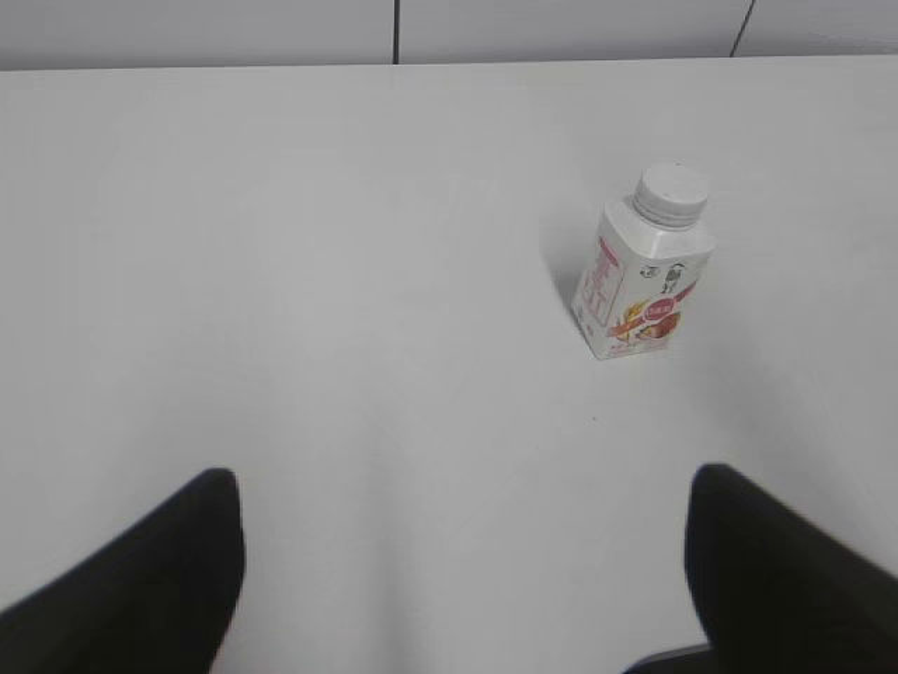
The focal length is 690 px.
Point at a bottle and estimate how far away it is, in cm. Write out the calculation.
Location: (641, 278)
Endpoints: (612, 359), (680, 165)
Size in the image = √((680 − 612)² + (359 − 165)²) = 206 px
Real size ≈ 11.8 cm
Depth = focal length × real size / size in the image = 690 × 11.8 / 206 = 39.5 cm
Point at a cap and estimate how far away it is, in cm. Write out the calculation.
Location: (668, 195)
Endpoints: (638, 184), (705, 206)
Size in the image = √((705 − 638)² + (206 − 184)²) = 71 px
Real size ≈ 3.4 cm
Depth = focal length × real size / size in the image = 690 × 3.4 / 71 = 33.0 cm
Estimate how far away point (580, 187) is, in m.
0.536
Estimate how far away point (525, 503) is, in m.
0.347
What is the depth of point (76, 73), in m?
0.597
